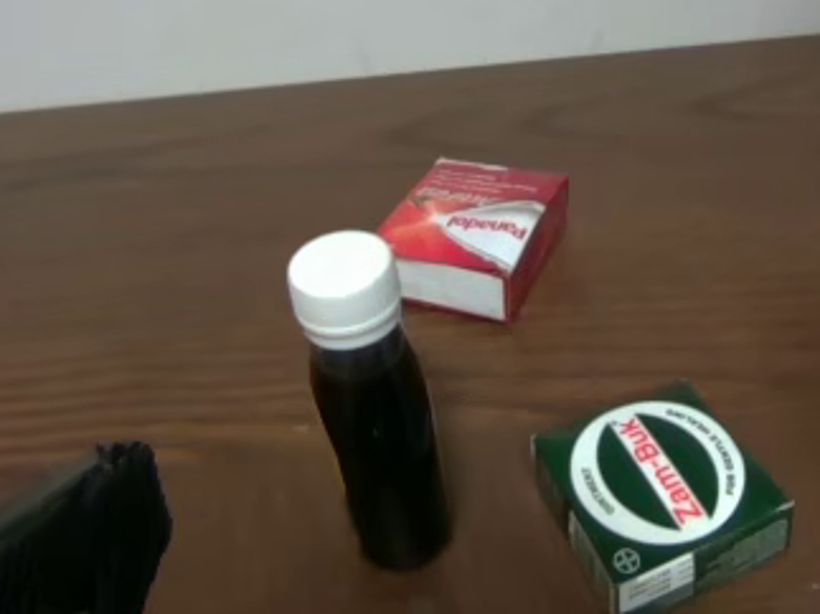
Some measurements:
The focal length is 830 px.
If someone accidentally deleted half the image and the dark green carton at 671,511 vanished, which half went, right or left?
A: right
B: left
=> A
If a crop mistakenly cut the dark green carton at 671,511 out of the photo, which half was kept, right or left?
A: right
B: left
=> B
